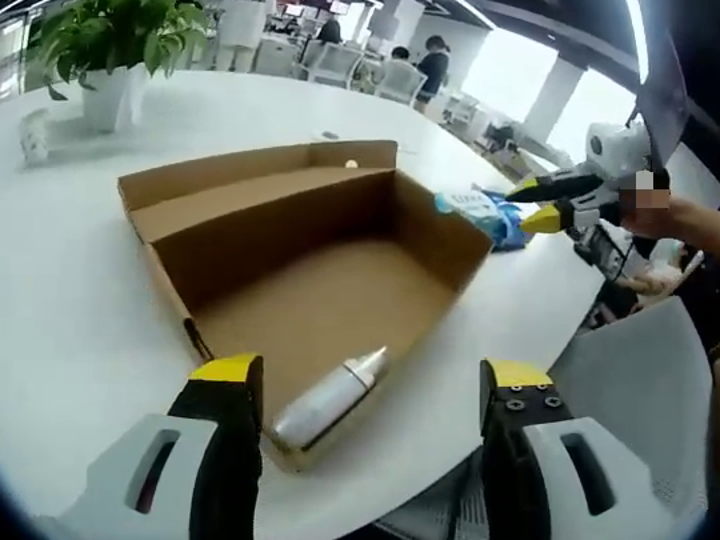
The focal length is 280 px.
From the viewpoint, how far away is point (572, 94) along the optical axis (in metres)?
3.212

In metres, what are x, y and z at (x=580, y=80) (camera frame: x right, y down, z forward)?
(3.970, -3.251, 2.982)

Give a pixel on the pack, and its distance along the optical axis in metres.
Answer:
[487, 214], 0.396 metres

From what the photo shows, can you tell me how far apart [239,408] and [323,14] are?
3.865 m

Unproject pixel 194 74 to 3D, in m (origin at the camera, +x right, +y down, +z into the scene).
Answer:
(-0.573, -0.643, 0.659)

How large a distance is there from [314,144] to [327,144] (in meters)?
0.026

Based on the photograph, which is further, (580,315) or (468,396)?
(580,315)

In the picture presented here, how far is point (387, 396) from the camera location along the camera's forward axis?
228 mm

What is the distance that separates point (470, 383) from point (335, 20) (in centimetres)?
316.0

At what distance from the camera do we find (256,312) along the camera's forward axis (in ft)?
0.770

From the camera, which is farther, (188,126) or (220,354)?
(188,126)

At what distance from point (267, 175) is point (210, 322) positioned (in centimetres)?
22.7

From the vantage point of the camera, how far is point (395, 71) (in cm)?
256.9

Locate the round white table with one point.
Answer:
[20, 280]

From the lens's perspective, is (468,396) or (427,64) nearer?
(468,396)

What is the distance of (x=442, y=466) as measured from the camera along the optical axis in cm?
19.3

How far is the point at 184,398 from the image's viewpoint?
73mm

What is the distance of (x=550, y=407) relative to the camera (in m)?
0.069

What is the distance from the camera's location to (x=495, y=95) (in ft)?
13.828

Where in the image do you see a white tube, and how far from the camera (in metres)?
(327, 400), 0.180 metres
